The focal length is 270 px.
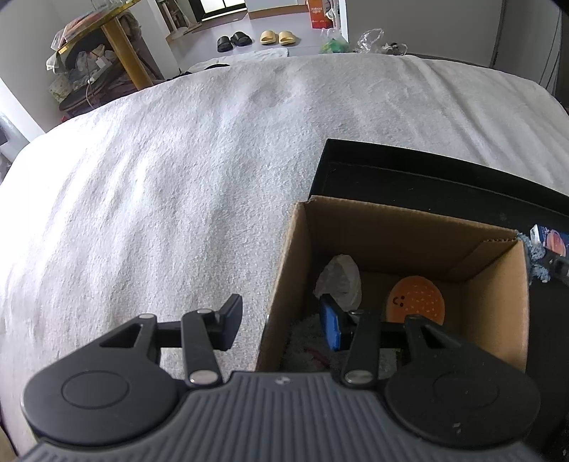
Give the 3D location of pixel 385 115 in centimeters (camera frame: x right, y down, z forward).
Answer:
(13.9, -16.0, 30.7)

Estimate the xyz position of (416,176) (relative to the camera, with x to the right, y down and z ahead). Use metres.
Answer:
(0.140, -0.061, 0.242)

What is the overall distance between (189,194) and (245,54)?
1460mm

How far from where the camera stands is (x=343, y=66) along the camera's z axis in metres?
0.379

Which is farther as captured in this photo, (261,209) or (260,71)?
(260,71)

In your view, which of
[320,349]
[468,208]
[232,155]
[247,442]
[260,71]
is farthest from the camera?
[260,71]

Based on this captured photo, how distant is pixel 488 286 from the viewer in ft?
0.449

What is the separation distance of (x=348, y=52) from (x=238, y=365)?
51.88 inches

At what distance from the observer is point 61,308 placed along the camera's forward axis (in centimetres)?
25.7

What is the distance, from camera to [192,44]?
1721 mm

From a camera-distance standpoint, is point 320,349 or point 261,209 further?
point 261,209

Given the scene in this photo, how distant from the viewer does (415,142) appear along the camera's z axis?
27.8 cm

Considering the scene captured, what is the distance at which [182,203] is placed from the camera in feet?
0.960

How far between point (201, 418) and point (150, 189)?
13.09 inches

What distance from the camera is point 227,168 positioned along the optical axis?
1.005 feet

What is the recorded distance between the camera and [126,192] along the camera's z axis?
1.094 ft

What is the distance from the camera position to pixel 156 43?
1100 millimetres

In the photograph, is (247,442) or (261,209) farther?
(261,209)

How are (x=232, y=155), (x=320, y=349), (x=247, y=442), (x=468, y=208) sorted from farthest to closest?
1. (x=232, y=155)
2. (x=468, y=208)
3. (x=320, y=349)
4. (x=247, y=442)

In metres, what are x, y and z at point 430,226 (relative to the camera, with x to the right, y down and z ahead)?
(0.084, -0.005, 0.131)

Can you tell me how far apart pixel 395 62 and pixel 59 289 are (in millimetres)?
656

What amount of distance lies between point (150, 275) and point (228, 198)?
0.118 m

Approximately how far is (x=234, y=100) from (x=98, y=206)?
0.277 metres
